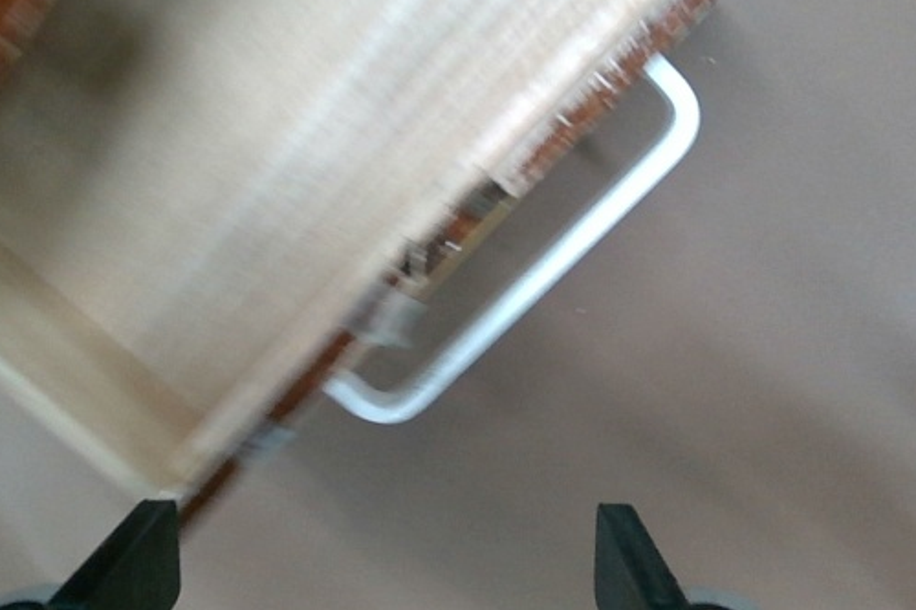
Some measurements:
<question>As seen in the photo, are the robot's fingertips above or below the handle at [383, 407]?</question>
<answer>below</answer>
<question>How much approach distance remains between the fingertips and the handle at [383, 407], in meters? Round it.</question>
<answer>0.10</answer>
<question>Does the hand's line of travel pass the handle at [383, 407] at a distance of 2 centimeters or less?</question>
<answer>yes</answer>
